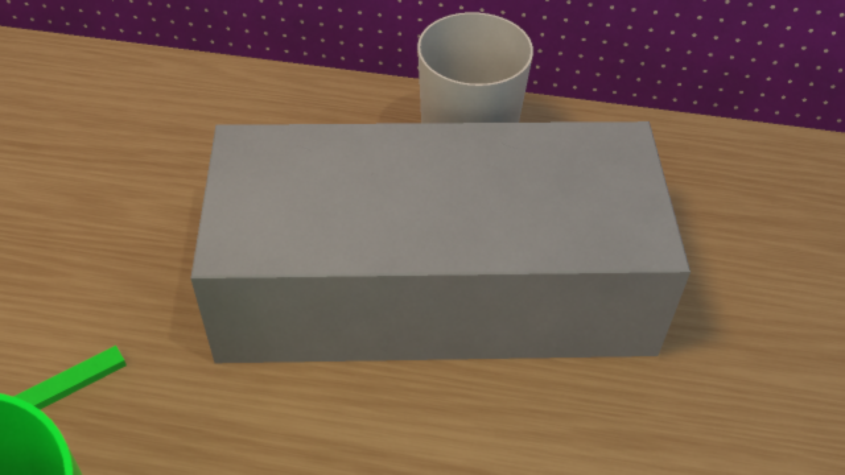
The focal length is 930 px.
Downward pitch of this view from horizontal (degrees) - 50°
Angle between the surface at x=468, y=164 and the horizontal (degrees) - 0°
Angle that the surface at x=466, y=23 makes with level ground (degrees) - 87°
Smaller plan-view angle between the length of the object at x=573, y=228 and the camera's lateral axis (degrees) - 2°
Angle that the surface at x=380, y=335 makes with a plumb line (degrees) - 0°
